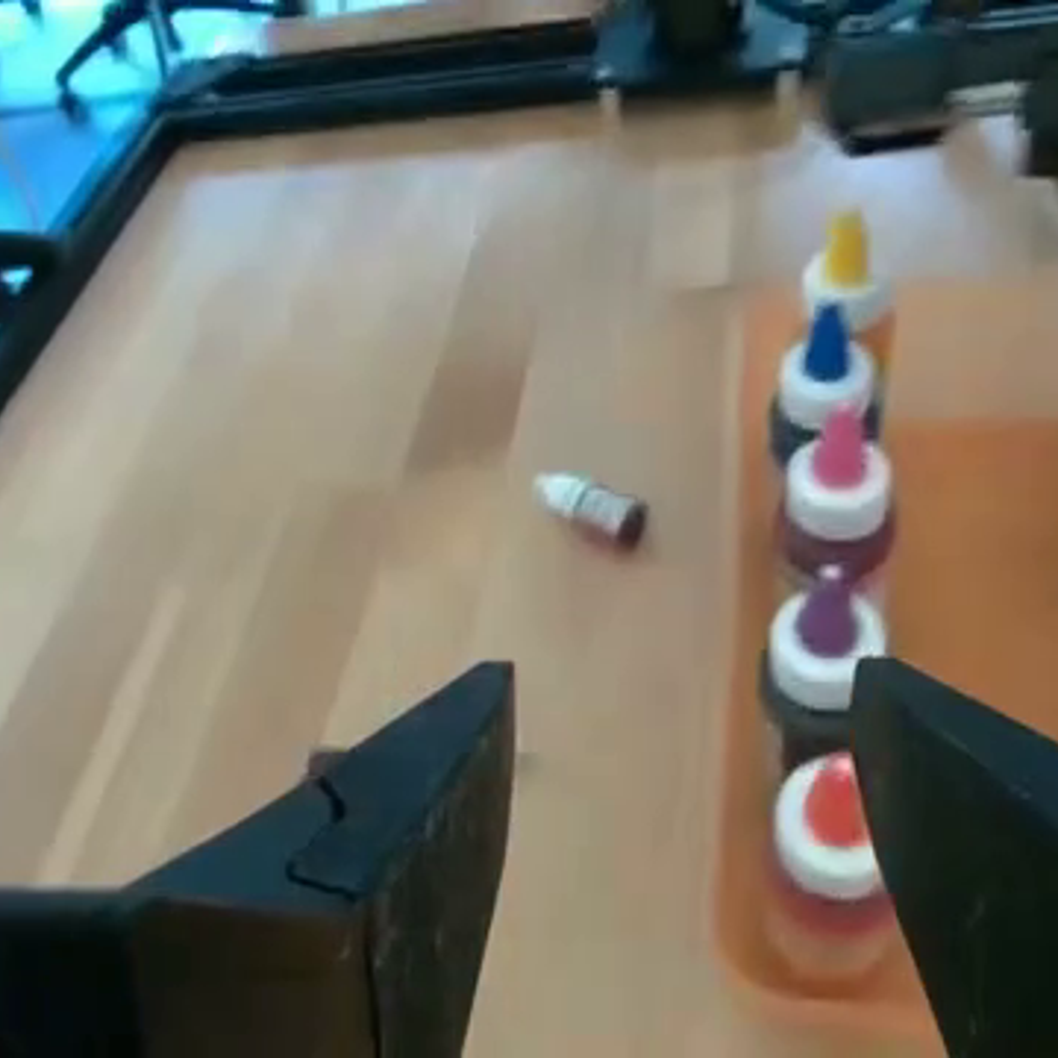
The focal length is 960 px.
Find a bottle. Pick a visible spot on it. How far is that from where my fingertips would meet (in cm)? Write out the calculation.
Where the fingertips would meet: at (664, 705), depth ~ 11.0 cm
Bottle: at (824, 380), depth ~ 28.5 cm
Forward = object depth - fingertip depth = 28.5 - 11.0 = 17.5 cm
Right of the fingertips ~ 6.4 cm
Down from the fingertips ~ -6.7 cm
Total distance = sqrt(forward**2 + right**2 + down**2) = sqrt(17.5**2 + 6.4**2 + (-6.7)**2) = 19.8 cm
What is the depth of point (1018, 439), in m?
0.383
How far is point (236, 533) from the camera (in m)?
0.421
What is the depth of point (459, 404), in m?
0.450
